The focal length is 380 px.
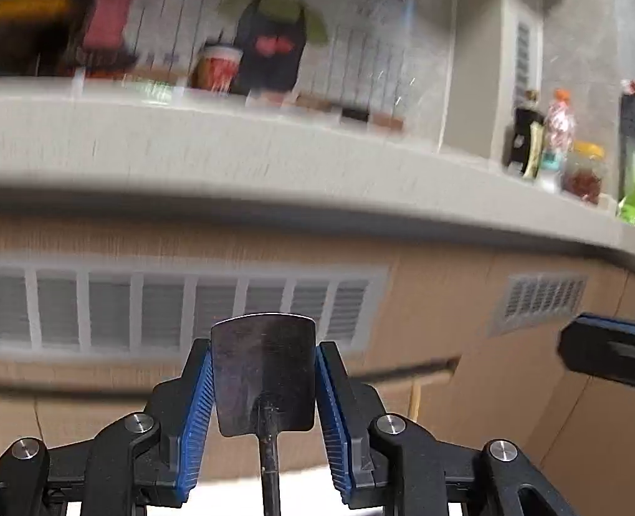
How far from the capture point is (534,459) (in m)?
0.673

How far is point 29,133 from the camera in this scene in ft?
0.512

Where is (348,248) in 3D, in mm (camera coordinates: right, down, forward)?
(25, -7, 302)

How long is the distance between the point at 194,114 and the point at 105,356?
179 mm

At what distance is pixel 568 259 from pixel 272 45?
71.4 cm

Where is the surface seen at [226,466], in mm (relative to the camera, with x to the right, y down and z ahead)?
(-81, 202, 323)

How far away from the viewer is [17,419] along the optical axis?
219 mm

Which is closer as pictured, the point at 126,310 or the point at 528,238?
the point at 126,310

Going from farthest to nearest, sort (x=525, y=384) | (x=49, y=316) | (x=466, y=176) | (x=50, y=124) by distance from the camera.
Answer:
(x=525, y=384) → (x=466, y=176) → (x=49, y=316) → (x=50, y=124)

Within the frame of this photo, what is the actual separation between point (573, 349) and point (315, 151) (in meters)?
0.185

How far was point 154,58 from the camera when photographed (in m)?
0.646

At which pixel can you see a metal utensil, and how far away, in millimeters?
(262, 376), 109 millimeters

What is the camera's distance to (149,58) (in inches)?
25.30

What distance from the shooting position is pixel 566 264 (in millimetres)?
496

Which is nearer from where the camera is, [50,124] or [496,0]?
[50,124]

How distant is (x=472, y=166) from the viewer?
30.3 cm

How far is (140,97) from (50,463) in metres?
0.188

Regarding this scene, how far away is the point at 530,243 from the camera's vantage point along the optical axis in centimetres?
42.7
